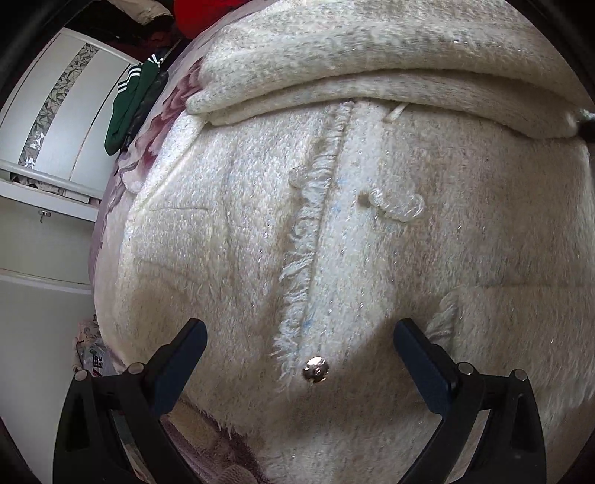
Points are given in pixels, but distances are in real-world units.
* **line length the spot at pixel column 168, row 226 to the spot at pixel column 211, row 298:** 9 cm.
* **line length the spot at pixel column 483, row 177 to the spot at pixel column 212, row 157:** 20 cm.
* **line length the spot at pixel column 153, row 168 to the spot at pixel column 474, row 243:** 29 cm.
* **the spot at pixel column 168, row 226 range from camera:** 18 cm.
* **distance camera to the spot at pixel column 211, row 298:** 14 cm.
